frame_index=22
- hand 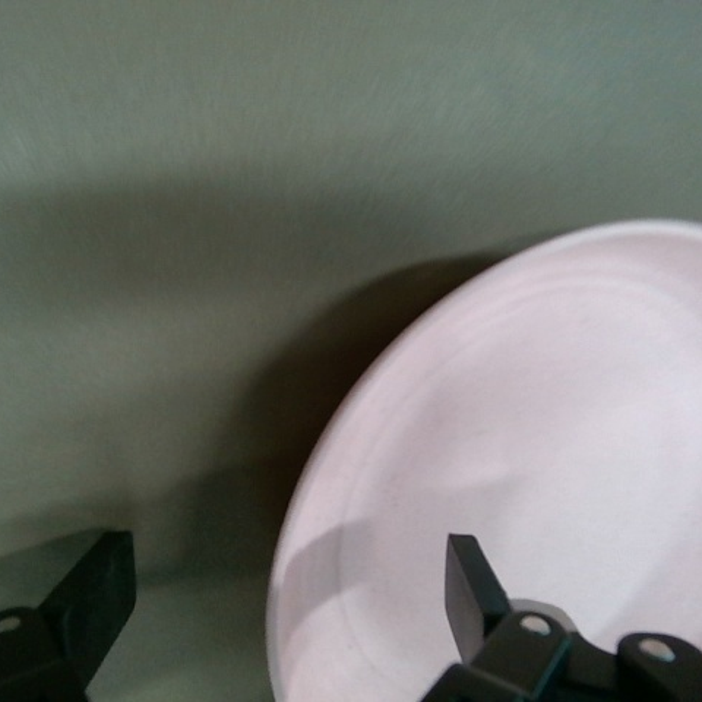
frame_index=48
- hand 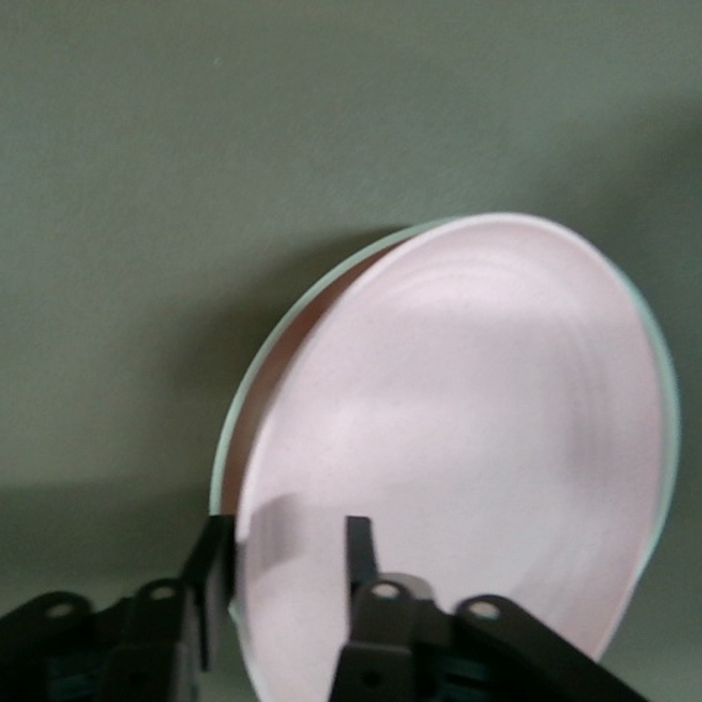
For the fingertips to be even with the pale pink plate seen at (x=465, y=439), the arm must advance 0.05 meters.
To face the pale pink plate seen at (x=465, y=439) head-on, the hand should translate 0.06 meters right and 0.03 meters up.
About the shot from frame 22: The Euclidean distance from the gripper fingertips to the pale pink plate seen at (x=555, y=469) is 0.09 meters.
